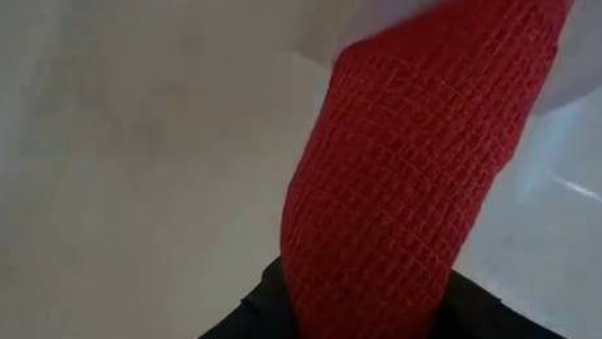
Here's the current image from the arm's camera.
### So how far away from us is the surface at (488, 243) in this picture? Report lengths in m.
The z-distance from the camera to the surface at (488, 243) is 0.250 m.

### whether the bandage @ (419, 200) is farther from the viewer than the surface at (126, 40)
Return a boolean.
False

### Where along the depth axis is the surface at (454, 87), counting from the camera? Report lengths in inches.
The range from the camera to the surface at (454, 87) is 2.8 in.

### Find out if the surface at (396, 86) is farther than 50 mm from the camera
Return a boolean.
True

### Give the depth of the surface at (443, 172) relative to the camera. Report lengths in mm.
From the viewpoint of this photo, the surface at (443, 172) is 69 mm away.

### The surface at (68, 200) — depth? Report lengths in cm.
The camera sees the surface at (68, 200) at a depth of 18.4 cm.

